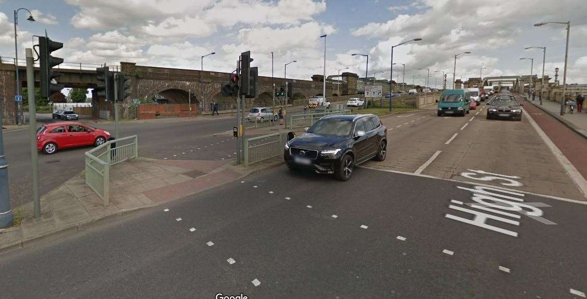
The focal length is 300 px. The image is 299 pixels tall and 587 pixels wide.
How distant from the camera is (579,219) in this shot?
5.43m

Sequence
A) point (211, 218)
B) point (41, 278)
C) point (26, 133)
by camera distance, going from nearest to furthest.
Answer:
point (41, 278)
point (211, 218)
point (26, 133)

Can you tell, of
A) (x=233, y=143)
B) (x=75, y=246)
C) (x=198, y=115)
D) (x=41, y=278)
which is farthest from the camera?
(x=198, y=115)

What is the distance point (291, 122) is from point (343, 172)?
39.4 ft

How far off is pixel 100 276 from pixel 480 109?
4186 cm

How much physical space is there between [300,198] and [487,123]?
19.8m

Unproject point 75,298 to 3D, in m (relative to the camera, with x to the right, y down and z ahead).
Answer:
(-2.41, 1.65, 3.35)

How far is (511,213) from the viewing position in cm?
572

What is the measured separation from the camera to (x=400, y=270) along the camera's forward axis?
12.6 ft

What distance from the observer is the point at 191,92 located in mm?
44094

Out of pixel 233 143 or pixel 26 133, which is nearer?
pixel 233 143

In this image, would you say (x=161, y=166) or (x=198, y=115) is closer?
(x=161, y=166)

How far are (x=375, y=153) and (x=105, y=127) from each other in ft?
85.4

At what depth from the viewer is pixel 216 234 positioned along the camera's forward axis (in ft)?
16.1

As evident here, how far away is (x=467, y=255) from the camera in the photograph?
13.7 feet

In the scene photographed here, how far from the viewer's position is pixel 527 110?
1364 inches

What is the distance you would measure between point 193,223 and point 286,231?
1715 mm

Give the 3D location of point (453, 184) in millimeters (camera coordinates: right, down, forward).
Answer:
(3989, 872, 7559)

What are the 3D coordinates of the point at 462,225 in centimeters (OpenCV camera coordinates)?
(289, 129, 517)

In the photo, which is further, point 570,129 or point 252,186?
point 570,129

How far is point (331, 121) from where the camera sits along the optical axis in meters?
9.28

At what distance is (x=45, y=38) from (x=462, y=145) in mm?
14190

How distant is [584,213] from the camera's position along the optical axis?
577 centimetres
